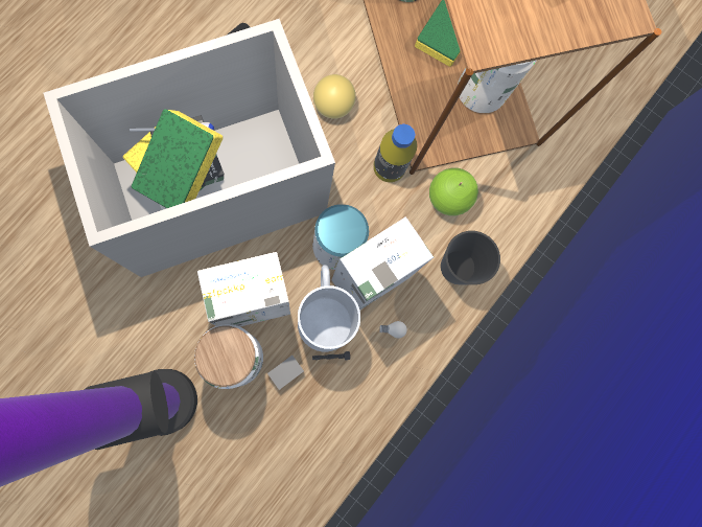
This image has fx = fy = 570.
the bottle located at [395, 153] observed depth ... 81.2 cm
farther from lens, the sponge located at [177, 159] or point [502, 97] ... Point [502, 97]
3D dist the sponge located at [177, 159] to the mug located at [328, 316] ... 32.4 cm
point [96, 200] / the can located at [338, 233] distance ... 31.3 cm
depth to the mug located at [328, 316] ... 85.8 cm
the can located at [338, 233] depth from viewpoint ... 77.3 cm
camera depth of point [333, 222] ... 77.6 cm
